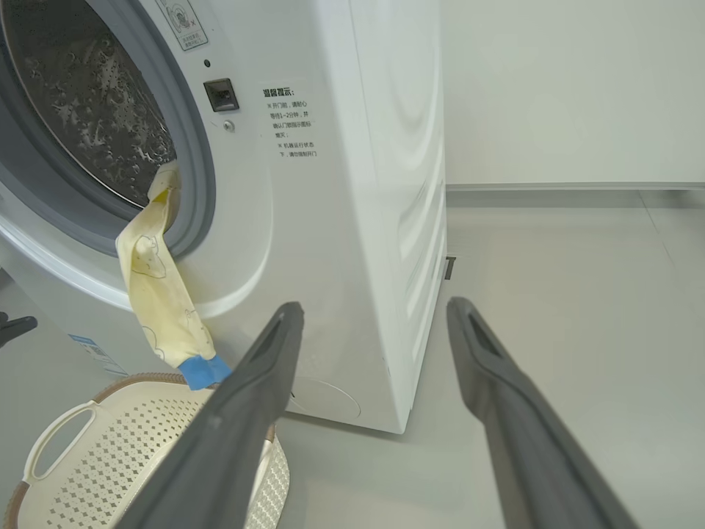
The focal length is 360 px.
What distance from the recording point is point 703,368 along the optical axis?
1.647ft

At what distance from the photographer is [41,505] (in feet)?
1.418

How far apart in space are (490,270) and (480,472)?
0.415 m

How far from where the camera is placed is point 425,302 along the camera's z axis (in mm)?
577

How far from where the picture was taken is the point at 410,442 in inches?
20.09

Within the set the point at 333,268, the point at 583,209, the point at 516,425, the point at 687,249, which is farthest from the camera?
the point at 583,209

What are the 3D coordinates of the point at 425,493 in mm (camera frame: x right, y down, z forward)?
(93, 291, 455)

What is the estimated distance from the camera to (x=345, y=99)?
0.239 metres

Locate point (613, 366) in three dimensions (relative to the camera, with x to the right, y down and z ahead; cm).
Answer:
(40.6, 15.9, 53.8)

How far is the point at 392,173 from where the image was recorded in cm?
35.1

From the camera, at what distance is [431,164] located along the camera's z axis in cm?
53.5

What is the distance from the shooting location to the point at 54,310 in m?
0.594

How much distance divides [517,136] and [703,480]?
69.2cm

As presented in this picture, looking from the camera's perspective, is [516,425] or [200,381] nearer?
[516,425]

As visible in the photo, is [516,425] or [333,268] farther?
[333,268]

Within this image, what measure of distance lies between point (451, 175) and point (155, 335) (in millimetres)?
737

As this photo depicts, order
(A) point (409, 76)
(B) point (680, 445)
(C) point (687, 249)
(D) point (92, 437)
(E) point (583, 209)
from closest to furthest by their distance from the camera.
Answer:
(A) point (409, 76) → (B) point (680, 445) → (D) point (92, 437) → (C) point (687, 249) → (E) point (583, 209)

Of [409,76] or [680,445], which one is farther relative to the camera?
[680,445]

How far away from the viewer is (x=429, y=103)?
19.31 inches

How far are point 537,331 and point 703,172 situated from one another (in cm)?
57.2

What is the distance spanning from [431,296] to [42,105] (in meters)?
0.605

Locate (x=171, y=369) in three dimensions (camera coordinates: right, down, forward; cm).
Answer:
(-28.4, 16.6, 58.9)

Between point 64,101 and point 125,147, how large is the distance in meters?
0.086
